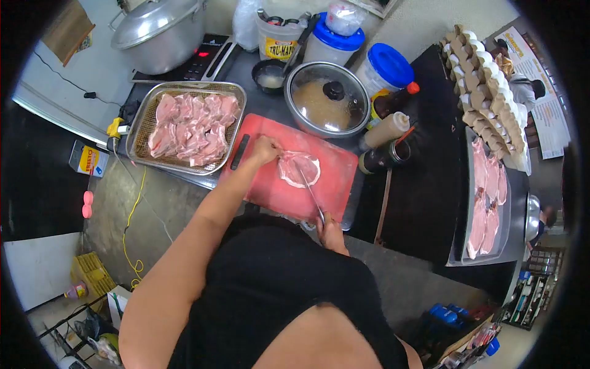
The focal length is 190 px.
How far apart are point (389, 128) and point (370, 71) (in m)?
0.19

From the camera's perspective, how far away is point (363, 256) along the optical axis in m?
1.41

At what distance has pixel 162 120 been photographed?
47.2 centimetres

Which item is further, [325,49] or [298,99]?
[298,99]

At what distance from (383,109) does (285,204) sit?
412mm

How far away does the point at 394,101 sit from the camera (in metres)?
0.46

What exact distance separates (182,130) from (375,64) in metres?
0.59

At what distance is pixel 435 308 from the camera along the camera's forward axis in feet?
4.63

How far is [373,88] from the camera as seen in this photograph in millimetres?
495

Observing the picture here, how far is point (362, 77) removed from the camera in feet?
1.66

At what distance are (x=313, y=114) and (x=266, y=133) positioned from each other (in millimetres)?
170

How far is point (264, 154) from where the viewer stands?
449mm

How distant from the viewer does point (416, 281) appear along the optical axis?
1375mm

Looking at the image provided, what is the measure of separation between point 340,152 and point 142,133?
65.4 centimetres

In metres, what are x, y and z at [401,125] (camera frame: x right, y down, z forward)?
(0.283, -0.162, 0.395)

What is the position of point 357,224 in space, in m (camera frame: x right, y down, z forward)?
(0.227, 0.113, 0.591)

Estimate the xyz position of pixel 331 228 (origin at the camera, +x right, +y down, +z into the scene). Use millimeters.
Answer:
(115, 105, 494)

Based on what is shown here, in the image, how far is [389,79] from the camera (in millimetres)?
420

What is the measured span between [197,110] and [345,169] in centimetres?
49.6
